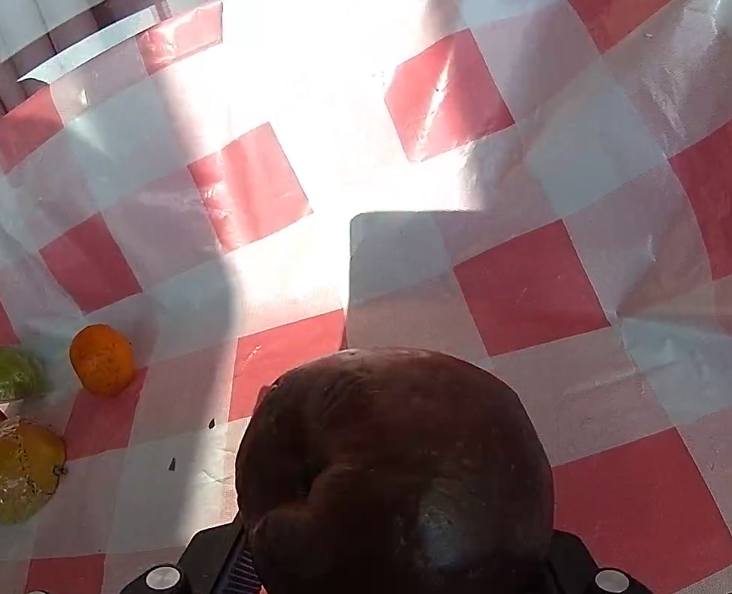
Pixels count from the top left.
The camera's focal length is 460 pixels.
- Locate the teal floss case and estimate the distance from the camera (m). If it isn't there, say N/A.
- N/A
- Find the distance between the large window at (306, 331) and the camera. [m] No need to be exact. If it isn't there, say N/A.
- N/A
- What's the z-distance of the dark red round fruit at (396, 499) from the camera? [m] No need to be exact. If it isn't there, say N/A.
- 0.06 m from the camera.
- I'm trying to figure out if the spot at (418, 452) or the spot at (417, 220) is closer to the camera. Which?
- Closer: the spot at (418, 452)
